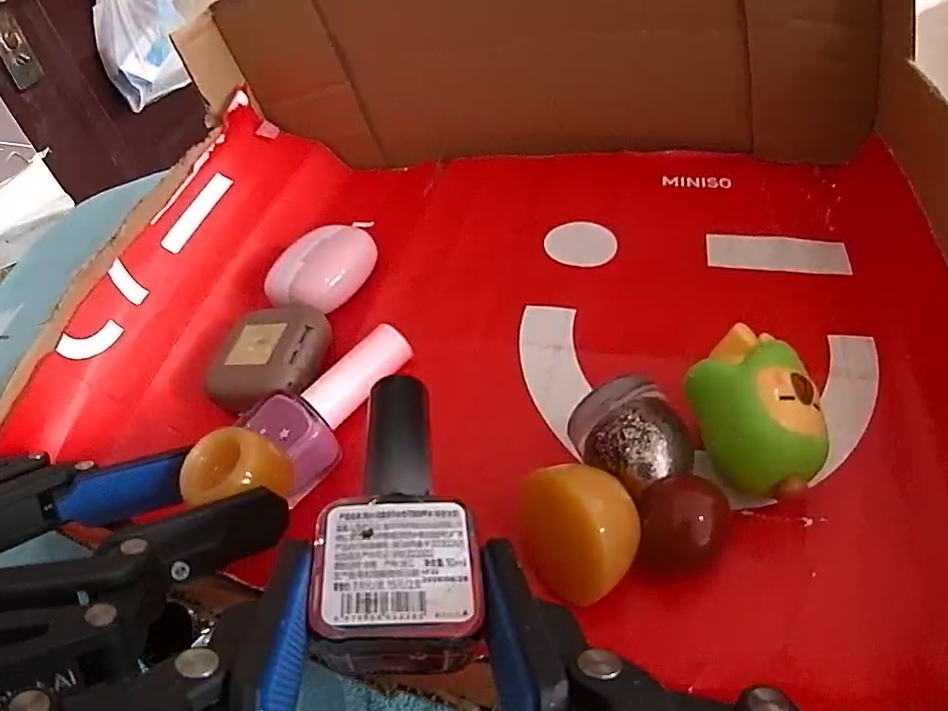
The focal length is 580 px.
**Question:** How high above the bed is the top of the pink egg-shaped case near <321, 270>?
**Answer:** 2.5 cm.

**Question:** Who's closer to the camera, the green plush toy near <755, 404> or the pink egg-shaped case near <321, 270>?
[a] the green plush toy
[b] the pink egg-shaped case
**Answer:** [a]

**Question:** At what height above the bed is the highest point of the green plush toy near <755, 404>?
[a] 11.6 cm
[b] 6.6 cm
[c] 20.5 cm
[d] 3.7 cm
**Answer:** [d]

